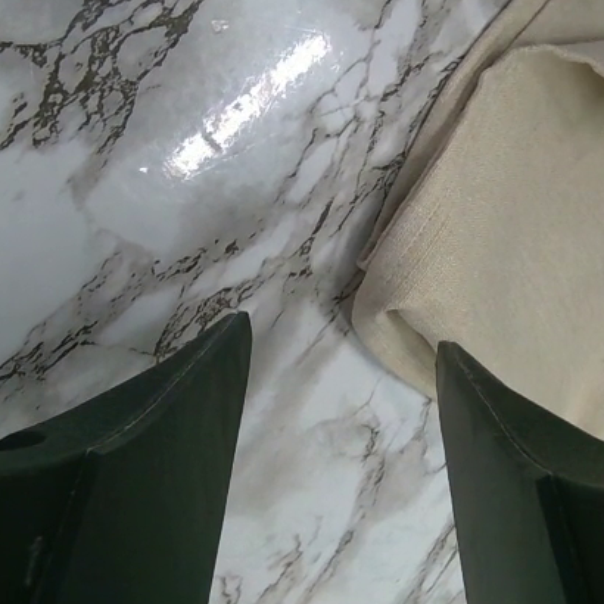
> How big is the gap between the gripper tips and the cloth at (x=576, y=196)?
0.172 meters.
